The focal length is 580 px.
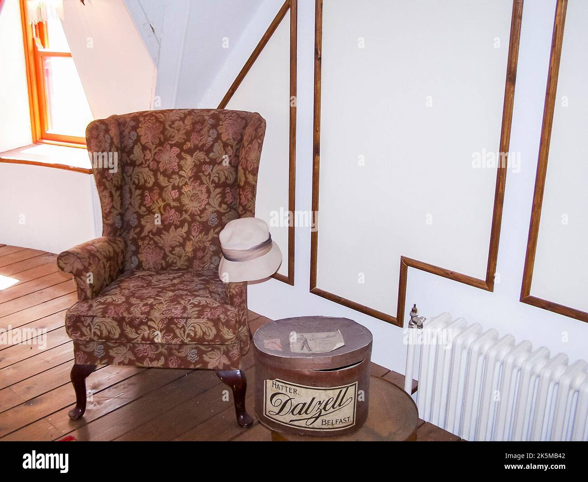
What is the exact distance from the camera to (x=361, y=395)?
1.94 metres

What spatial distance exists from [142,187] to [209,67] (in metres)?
0.89

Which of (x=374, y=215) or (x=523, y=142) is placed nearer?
(x=523, y=142)

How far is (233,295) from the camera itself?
2.48 m

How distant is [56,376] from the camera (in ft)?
9.50

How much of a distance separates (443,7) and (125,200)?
5.58 ft

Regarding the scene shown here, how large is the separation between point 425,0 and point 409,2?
3.3 inches

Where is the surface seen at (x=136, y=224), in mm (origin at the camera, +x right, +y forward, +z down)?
(-778, 2885, -80)

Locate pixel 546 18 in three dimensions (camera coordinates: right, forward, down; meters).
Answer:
(0.89, 2.06, -0.78)

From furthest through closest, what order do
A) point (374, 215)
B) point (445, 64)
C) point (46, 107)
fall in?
point (46, 107) > point (374, 215) > point (445, 64)

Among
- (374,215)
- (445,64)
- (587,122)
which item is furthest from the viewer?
(374,215)

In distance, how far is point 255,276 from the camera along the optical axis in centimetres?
206

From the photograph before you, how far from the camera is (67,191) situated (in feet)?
13.9

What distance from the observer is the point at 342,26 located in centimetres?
270

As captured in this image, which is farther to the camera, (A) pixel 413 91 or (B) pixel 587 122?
(A) pixel 413 91

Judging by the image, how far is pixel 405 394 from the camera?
202 cm

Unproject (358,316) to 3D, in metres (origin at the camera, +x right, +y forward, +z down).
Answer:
(0.33, 3.00, 0.39)

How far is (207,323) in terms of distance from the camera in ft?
7.84

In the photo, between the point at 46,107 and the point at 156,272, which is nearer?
the point at 156,272

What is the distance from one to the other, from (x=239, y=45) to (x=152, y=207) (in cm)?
108

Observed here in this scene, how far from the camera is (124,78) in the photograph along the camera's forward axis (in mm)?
3352

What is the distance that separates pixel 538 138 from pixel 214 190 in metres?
1.48

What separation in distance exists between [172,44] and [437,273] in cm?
177
